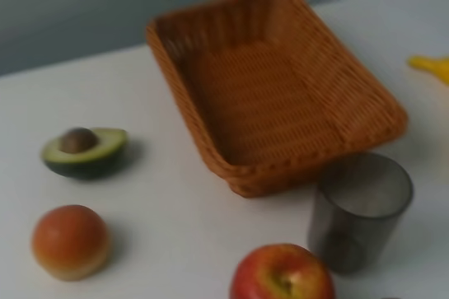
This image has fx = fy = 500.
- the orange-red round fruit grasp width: 65 millimeters
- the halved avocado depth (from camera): 504 millimeters
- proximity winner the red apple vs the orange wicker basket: the red apple
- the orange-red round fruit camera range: 425 millimeters
